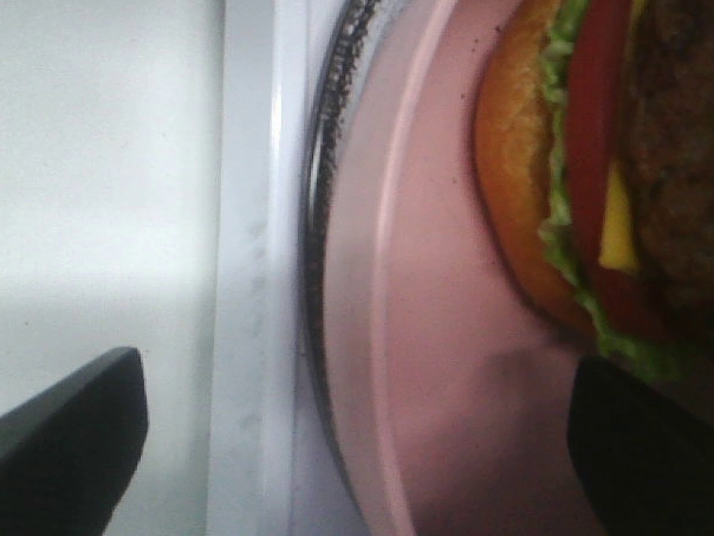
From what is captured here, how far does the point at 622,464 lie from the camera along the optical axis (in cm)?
10.4

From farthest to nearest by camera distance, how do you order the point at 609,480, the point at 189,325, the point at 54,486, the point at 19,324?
the point at 189,325 > the point at 19,324 > the point at 609,480 > the point at 54,486

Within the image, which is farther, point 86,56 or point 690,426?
point 86,56

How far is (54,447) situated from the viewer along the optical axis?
0.09 meters

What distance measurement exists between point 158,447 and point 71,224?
2.43 inches

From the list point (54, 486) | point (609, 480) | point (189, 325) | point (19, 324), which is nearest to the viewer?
point (54, 486)

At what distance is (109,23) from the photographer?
15.2 cm

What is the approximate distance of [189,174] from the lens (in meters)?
0.16

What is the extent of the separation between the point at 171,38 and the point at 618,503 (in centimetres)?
15.2

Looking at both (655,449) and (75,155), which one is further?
(75,155)

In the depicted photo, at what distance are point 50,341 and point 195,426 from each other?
4.4 centimetres

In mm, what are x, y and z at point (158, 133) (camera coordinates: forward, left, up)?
(157, 53, 36)

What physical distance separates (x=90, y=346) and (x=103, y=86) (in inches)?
2.57

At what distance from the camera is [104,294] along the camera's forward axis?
0.15 metres

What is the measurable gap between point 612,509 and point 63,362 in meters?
0.12

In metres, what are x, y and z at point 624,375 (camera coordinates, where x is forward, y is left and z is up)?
(0.111, -0.050, -0.020)

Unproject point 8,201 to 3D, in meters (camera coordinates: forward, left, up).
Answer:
(0.140, 0.081, 0.016)

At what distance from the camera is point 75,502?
0.09 meters

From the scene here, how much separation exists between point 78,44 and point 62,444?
10.5 centimetres

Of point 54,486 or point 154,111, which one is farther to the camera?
point 154,111

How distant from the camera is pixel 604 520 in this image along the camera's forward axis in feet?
0.36

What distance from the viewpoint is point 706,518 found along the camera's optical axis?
8.2cm

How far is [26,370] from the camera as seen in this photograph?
14.2 centimetres
